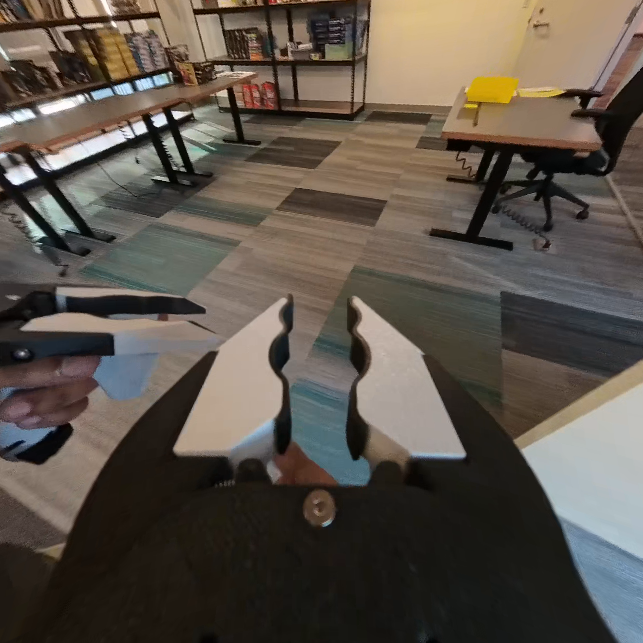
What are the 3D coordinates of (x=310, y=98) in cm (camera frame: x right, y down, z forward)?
(-19.0, -378.8, 457.8)

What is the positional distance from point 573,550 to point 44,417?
1.41 meters

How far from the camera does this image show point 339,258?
193.7 centimetres

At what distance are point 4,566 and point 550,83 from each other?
546.3 cm

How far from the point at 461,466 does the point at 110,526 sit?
72mm

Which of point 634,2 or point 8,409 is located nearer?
point 8,409

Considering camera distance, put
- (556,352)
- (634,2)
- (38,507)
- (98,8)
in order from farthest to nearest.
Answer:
(98,8)
(634,2)
(556,352)
(38,507)

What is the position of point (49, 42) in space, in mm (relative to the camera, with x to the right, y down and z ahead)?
(-3200, -3279, 3169)

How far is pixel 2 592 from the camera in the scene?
0.25 metres

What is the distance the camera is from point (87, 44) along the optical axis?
317.9 centimetres

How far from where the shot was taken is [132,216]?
2451 millimetres

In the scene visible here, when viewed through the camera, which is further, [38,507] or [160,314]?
[38,507]

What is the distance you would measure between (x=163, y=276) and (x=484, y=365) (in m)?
2.05

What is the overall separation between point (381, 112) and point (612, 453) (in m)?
5.21

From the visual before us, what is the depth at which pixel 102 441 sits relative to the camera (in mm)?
1172

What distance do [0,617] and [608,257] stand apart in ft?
9.21

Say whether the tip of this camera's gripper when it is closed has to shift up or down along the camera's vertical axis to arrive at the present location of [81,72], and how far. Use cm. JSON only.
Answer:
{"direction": "up", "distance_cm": 297.6}

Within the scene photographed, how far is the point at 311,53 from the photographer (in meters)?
3.67

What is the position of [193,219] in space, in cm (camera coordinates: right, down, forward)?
(-112.8, -90.3, 238.2)

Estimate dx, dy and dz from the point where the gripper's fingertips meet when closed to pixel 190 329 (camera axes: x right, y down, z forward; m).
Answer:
(-0.090, 0.020, 0.034)

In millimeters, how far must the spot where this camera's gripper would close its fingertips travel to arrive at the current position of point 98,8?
6108

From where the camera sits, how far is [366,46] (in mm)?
3855

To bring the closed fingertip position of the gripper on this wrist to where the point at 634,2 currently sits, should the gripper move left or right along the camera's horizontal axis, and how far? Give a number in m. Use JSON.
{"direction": "right", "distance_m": 3.206}

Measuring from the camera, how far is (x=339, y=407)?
4.020 ft

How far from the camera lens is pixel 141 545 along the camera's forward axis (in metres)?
0.04

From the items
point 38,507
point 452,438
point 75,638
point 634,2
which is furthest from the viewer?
point 634,2
